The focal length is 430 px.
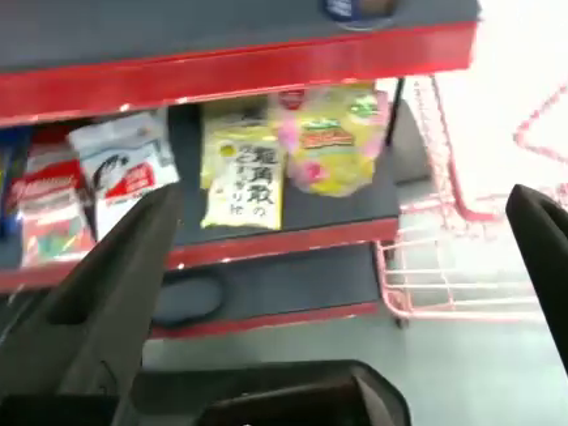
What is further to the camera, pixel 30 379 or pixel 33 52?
pixel 33 52

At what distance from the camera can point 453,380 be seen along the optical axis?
3.487ft

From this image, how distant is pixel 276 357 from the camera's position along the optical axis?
1.140m

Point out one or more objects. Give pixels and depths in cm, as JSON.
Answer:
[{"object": "pink cart", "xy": [465, 262], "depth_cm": 113.7}]

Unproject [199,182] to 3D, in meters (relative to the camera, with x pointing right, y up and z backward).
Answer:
(-0.150, 0.054, -0.778)

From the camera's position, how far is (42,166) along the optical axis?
76.8 cm

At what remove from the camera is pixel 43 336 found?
76 mm

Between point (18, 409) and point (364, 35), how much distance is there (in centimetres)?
32.6

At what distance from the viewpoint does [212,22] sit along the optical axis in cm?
33.9

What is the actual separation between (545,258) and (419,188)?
3.719 feet

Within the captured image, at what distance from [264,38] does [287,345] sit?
3.131 feet

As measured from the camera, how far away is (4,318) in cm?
107.4

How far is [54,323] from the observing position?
79 mm

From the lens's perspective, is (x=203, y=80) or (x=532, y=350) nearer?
(x=203, y=80)

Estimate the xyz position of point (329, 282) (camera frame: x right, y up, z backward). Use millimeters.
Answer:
(122, -184, -1116)

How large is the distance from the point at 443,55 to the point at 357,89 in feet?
0.820

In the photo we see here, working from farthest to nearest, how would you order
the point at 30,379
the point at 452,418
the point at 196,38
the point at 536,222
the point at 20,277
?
the point at 452,418 → the point at 20,277 → the point at 196,38 → the point at 536,222 → the point at 30,379

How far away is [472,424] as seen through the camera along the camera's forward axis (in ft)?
3.348
